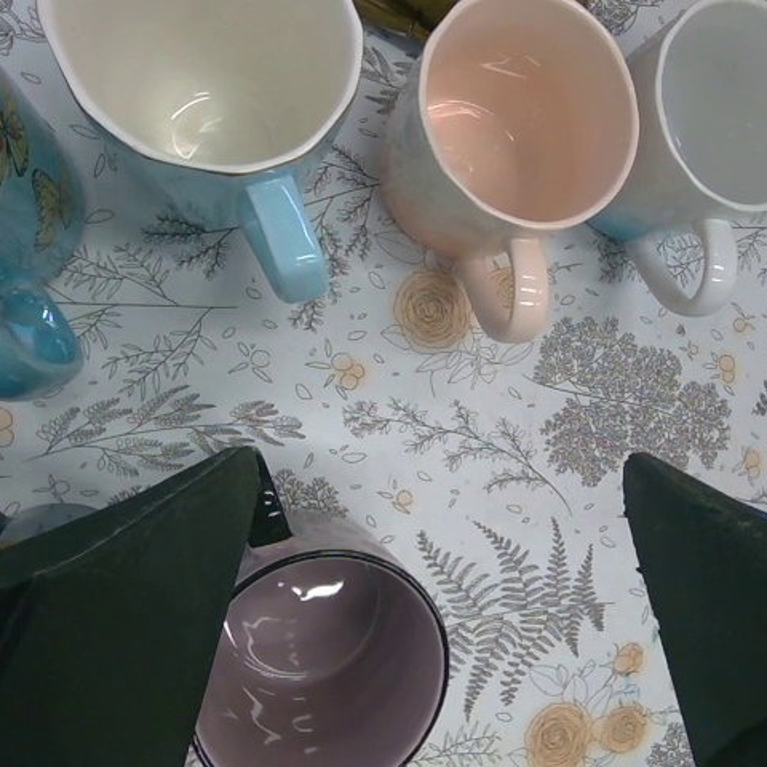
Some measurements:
Of the white mug at (737, 104) and the purple mug at (321, 662), the fingers are closer to the purple mug.
The horizontal offset in the image from the tool tip to the light blue mug at (210, 82) is 4.0 in left.
Measured from the camera, the light blue mug at (210, 82) is 10.7 in away.
The pink mug at (524, 120) is located 8.1 in from the end effector's fingertips.
